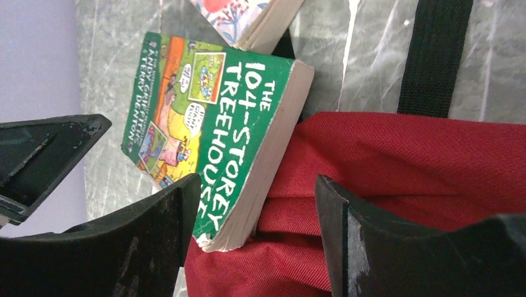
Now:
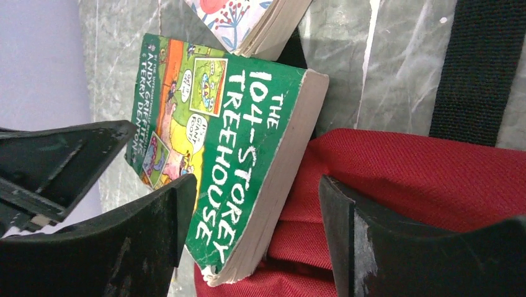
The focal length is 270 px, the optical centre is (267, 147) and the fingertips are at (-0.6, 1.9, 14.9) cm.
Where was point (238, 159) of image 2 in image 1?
[233, 139]
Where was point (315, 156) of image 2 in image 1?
[301, 136]
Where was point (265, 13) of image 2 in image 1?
[262, 13]
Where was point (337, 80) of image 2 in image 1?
[322, 73]
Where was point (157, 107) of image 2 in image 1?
[156, 99]
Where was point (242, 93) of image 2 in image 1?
[238, 82]
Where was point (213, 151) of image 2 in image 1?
[210, 134]
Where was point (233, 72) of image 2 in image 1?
[230, 64]
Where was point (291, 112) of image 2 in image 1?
[281, 95]
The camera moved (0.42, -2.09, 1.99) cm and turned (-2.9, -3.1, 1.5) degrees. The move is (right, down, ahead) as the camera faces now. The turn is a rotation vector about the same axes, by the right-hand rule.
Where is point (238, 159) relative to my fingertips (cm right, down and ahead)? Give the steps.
Match in image 1: (233, 139)
Lens distortion: small
Corrected for the turn = (233, 139) rotated by (2.9, 3.1, -1.5) degrees = (247, 126)
Shift in y = 126 - 159 = -33 px
Pixels from centre = 126 - 147 = -21 px
Depth = (focal length * move down - pixels from centre * move ahead) / shift = (270 * (-2.09) - (-21) * 1.99) / (-33) = (-564.3 - (-41.79)) / (-33) = -522.51 / (-33) = 15.8 cm
Right of the camera = (x - centre x) * depth / focal length = (238 - 267) * 15.8 / 270 = -1.7 cm
Down from the camera = (y - centre y) * depth / focal length = (159 - 147) * 15.8 / 270 = 0.7 cm
Offset = (right, down, depth) - fingertips = (-1.7, 0.7, 15.8) - (-0.6, 1.9, 14.9) = (-1.1, -1.2, 0.9) cm
Between the fingers? maybe
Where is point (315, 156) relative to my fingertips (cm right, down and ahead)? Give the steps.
Match in image 1: (301, 136)
Lens distortion: small
Corrected for the turn = (301, 136) rotated by (2.9, 3.1, -1.5) degrees = (316, 121)
Shift in y = 121 - 156 = -35 px
Pixels from centre = 121 - 147 = -26 px
Depth = (focal length * move down - pixels from centre * move ahead) / shift = (270 * (-2.09) - (-26) * 1.99) / (-35) = (-564.3 - (-51.74)) / (-35) = -512.56 / (-35) = 14.6 cm
Right of the camera = (x - centre x) * depth / focal length = (315 - 267) * 14.6 / 270 = 2.6 cm
Down from the camera = (y - centre y) * depth / focal length = (156 - 147) * 14.6 / 270 = 0.5 cm
Offset = (right, down, depth) - fingertips = (2.6, 0.5, 14.6) - (-0.6, 1.9, 14.9) = (3.2, -1.4, -0.3) cm
Between the fingers? maybe
